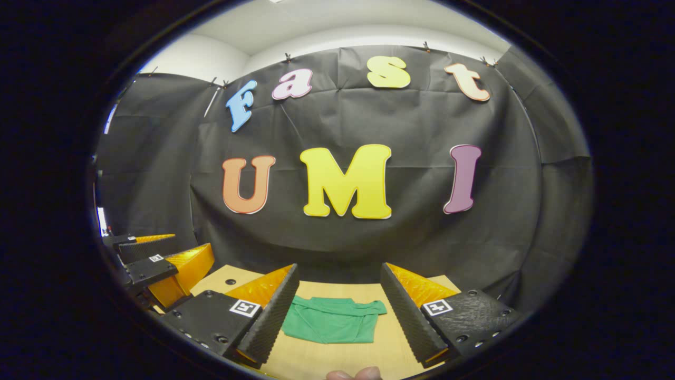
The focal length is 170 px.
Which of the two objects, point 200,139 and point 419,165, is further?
point 200,139

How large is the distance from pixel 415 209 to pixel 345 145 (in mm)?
368

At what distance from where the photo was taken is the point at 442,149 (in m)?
0.499

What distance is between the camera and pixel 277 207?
70.8 centimetres

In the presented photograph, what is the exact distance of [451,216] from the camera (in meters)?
0.548

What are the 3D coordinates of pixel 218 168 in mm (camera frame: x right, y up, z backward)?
(-616, 232, -745)

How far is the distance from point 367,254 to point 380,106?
25.74 inches

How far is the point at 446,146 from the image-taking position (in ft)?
1.612

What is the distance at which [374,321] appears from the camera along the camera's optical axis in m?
0.408

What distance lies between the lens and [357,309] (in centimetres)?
48.1

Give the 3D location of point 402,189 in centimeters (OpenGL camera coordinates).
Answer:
(23.8, 7.0, -57.7)

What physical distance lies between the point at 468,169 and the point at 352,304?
0.689 metres

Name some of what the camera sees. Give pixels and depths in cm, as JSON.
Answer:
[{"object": "shirt", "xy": [332, 319], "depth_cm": 43.7}]

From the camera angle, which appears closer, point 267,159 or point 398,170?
point 398,170

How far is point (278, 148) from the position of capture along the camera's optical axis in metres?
0.680

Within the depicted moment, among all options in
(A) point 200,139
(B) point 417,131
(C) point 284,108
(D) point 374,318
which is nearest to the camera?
(D) point 374,318

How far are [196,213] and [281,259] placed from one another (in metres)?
0.631

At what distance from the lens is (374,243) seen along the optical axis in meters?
0.643
